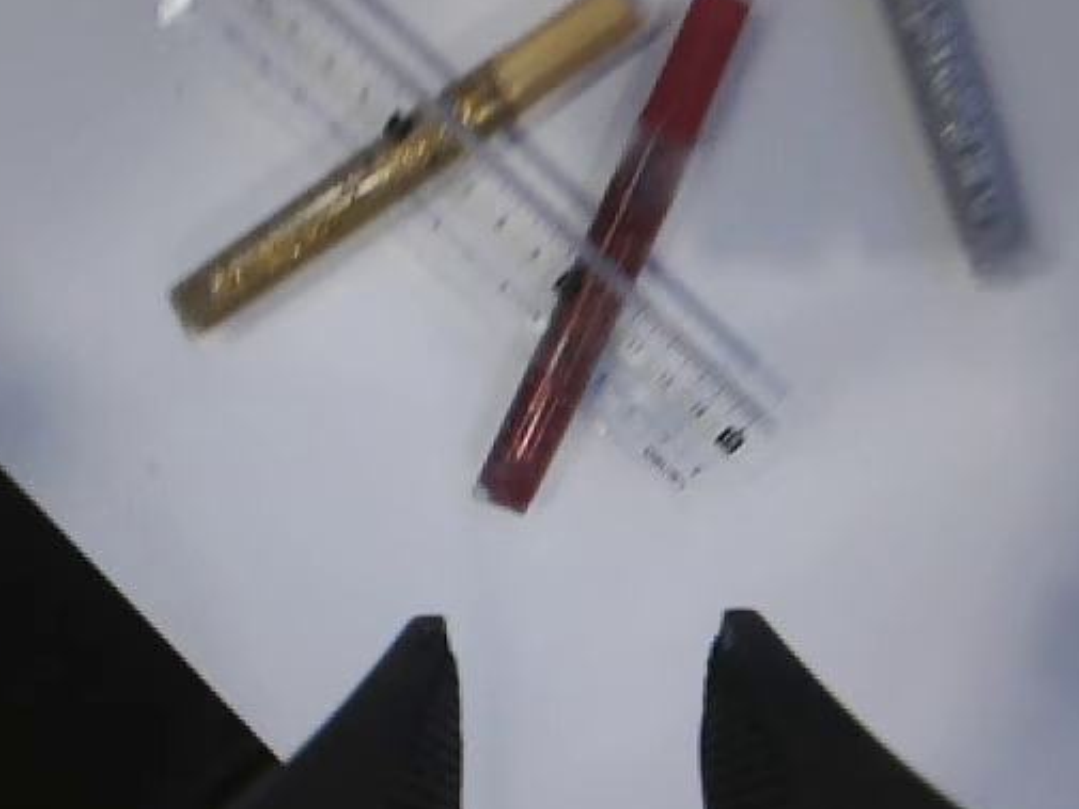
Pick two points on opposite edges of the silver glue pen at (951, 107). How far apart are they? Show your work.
Real span ≈ 1.5 cm
Opposite edges: (919, 118), (992, 94)
Apparent span = √((992 − 919)² + (118 − 94)²) = 77 px
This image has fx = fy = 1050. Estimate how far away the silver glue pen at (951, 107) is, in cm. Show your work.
Depth = focal length × real span ÷ apparent span = 1050 × 1.5 ÷ 77 = 20.5 cm
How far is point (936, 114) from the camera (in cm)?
21.6
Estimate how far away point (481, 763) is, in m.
0.280
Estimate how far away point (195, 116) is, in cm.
24.5
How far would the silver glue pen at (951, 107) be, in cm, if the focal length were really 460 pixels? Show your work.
Depth = focal length × real span ÷ apparent span = 460 × 1.5 ÷ 77 = 9.0 cm
